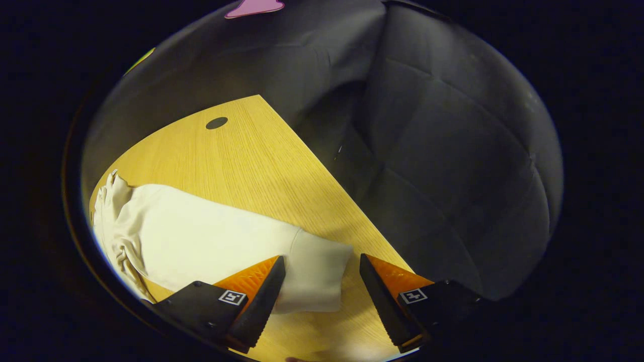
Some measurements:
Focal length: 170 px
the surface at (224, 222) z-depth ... 15.2 cm.
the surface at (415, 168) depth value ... 43.4 cm.
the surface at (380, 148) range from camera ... 51.6 cm.
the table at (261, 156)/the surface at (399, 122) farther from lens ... The surface at (399, 122).
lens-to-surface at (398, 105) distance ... 38.0 cm.
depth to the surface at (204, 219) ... 14.9 cm.
